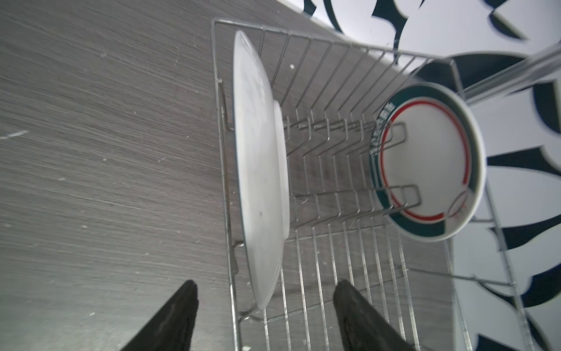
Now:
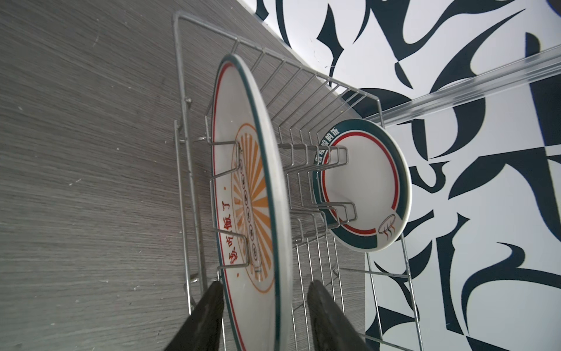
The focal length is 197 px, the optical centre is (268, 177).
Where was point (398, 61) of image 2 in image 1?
[493, 11]
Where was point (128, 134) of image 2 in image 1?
[195, 125]
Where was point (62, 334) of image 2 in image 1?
[151, 263]
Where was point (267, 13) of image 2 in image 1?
[315, 7]
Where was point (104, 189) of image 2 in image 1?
[178, 165]
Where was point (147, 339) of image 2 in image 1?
[204, 284]
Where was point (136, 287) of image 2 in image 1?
[198, 241]
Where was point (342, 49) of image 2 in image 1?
[405, 18]
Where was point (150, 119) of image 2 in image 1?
[210, 113]
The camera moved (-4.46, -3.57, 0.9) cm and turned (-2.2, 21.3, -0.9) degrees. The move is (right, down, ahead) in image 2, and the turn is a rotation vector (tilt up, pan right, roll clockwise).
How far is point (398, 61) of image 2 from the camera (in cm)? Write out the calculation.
Same point in image 1: (493, 11)
Lens distortion: small, but non-square pixels can throw off triangulation
Depth ~ 42.6 cm
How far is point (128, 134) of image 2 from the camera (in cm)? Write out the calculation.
Same point in image 1: (195, 125)
Lens distortion: small
Without the rotation = (195, 125) rotated by (2.2, -21.3, 0.9) degrees = (92, 100)
Parallax in x = 92 - 128 = -36 px
Pixels from centre = 92 - 268 = -176 px
Depth = (focal length * move right - pixels from centre * move ahead) / parallax = (197 * (-4.46) - (-176) * 0.9) / (-36) = (-878.62 - (-158.4)) / (-36) = -720.22 / (-36) = 20.0 cm
